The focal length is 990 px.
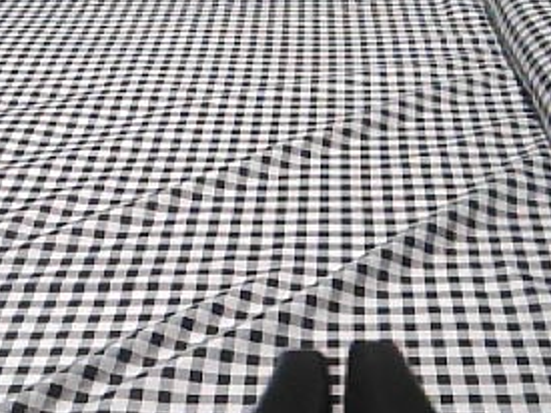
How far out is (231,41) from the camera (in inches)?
47.17

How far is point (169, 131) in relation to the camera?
1010 millimetres

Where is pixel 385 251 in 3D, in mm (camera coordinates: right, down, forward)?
(92, 38, 820)

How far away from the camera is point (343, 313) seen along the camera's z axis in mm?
771

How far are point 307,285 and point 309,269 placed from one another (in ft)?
0.081

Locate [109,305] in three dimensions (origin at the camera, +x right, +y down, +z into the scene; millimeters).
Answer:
(-131, 78, 796)

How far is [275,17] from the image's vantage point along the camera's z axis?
4.121 ft

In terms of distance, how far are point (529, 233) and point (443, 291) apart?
10.9 centimetres

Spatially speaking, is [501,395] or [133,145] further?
[133,145]

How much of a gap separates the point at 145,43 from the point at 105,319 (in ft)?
1.670

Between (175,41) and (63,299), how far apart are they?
0.480 m

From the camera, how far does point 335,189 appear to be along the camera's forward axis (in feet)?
2.966

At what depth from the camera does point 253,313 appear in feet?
2.518

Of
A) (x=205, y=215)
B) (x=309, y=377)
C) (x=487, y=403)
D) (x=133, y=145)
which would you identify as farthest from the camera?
(x=133, y=145)

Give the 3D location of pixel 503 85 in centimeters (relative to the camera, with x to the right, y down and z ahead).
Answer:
(24.8, -13.1, 105.8)

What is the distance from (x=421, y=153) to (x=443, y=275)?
0.184 m

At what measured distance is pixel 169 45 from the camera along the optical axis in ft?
3.904

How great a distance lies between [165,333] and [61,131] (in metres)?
0.347

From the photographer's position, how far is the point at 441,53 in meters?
1.131

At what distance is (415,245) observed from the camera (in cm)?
82.8

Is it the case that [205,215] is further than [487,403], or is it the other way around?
[205,215]

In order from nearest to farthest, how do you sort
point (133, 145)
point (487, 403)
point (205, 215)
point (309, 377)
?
point (309, 377), point (487, 403), point (205, 215), point (133, 145)

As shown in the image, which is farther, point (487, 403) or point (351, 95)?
point (351, 95)
